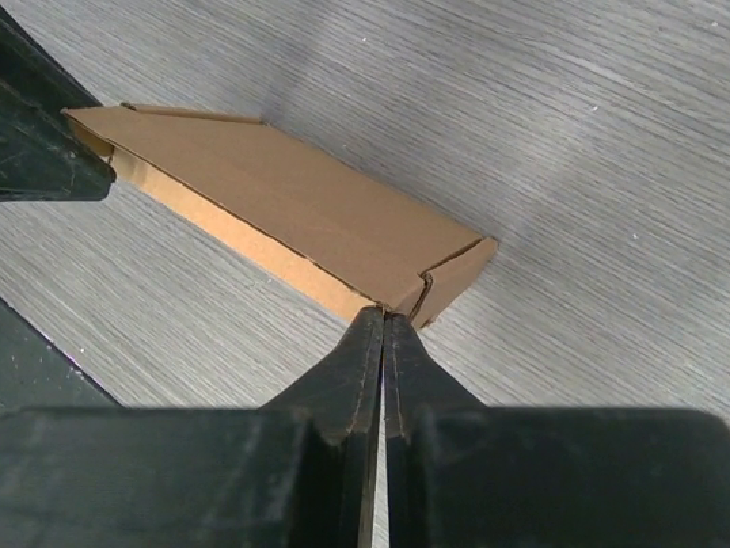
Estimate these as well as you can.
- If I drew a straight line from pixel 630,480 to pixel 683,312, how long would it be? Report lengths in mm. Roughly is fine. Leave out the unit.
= 201
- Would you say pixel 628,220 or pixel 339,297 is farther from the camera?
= pixel 628,220
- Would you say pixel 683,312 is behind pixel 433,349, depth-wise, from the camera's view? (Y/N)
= N.
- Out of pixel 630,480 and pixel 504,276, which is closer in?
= pixel 630,480
